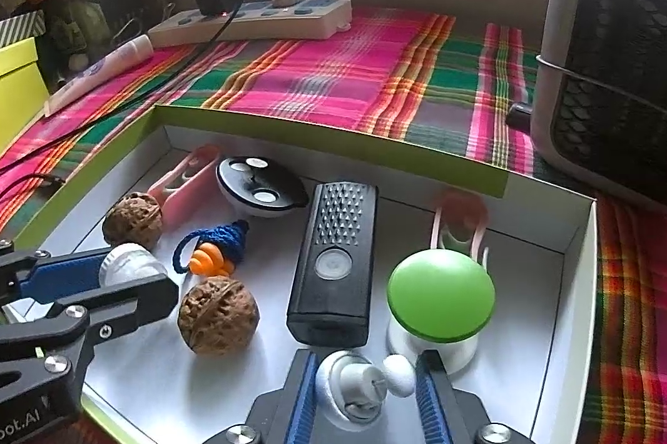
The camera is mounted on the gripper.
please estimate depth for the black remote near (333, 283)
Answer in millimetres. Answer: ~128 mm.
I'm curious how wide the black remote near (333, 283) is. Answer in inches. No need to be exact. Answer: ~1 in.
